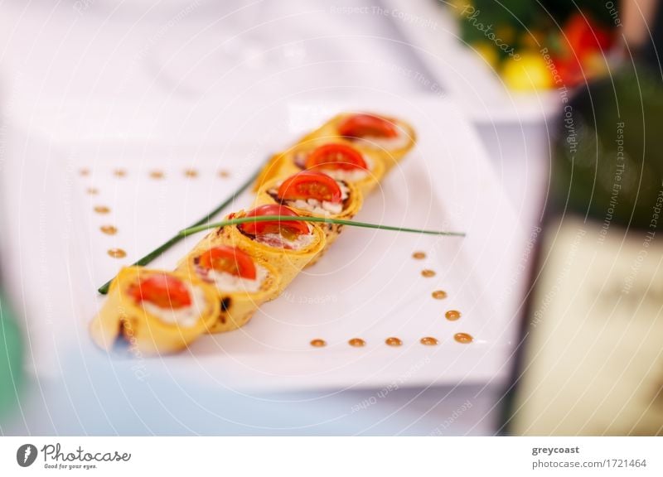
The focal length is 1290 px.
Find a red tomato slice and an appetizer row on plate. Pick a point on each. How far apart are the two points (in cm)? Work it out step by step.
Red tomato slice: at (273, 224), depth ≈ 55.8 cm
Appetizer row on plate: at (252, 243), depth ≈ 55.1 cm
Gap in the image plane ≈ 1.2 cm
Depth gap = 55.8 - 55.1 = 0.7 cm
Total distance = √(gap in the image plane² + depth gap²) = √(1.2² + 0.7²) = 1.4 cm
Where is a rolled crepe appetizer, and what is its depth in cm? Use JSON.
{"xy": [272, 240], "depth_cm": 55.5}
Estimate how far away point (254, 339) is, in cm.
54.7
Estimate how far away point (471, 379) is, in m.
0.547
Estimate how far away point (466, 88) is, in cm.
67.9
